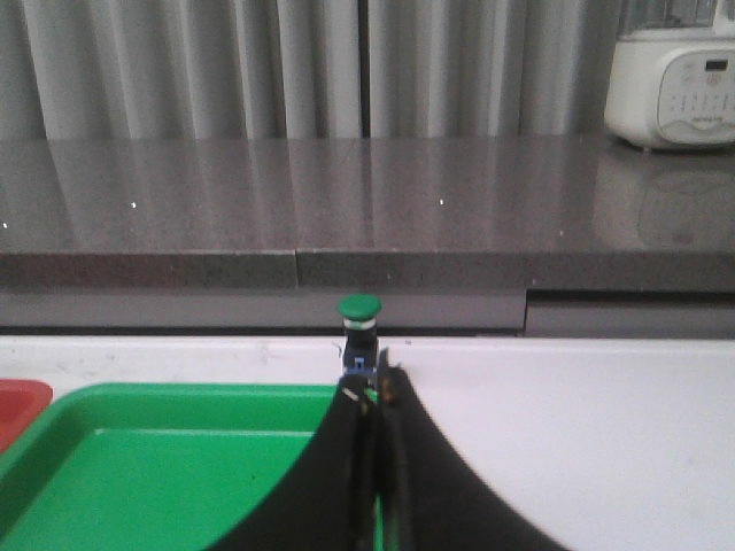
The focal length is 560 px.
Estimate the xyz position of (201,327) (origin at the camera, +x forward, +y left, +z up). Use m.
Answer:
(0.601, 0.172, -0.070)

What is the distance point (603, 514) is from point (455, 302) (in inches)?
9.70

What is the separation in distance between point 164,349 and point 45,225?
208mm

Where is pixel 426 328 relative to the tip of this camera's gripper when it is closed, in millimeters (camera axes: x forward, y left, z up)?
(472, -62, -38)

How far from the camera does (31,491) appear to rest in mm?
385

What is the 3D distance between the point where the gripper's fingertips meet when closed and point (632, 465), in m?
0.363

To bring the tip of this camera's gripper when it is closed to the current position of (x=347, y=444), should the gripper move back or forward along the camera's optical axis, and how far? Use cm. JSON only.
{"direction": "back", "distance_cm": 3.2}

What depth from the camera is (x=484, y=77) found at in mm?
1069

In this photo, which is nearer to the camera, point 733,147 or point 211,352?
point 211,352

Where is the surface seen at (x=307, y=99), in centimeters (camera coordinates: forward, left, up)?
(110.3, 11.0, 31.7)

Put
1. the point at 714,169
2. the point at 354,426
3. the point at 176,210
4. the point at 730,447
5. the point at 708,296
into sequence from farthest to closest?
the point at 714,169, the point at 176,210, the point at 708,296, the point at 730,447, the point at 354,426

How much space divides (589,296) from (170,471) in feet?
1.350

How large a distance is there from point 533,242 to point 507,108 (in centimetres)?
60.4

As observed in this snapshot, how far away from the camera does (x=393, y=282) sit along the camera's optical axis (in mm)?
556

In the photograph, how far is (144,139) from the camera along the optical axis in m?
1.105

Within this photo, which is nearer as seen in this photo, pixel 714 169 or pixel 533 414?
pixel 533 414

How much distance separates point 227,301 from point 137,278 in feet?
0.297

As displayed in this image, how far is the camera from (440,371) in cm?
52.2

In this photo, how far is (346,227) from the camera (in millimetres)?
608

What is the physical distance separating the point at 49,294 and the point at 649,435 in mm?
573

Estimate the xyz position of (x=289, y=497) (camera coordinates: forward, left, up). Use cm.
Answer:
(7.2, 0.9, -3.0)

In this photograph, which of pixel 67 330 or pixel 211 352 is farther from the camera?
pixel 67 330

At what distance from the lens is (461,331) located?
588mm

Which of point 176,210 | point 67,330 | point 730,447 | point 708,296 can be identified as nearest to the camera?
point 730,447

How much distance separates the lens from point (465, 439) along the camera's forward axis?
437 millimetres

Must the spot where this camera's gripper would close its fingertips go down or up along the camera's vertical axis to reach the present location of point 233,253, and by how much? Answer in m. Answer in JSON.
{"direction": "up", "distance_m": 0.041}

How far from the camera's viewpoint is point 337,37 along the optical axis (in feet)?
3.439
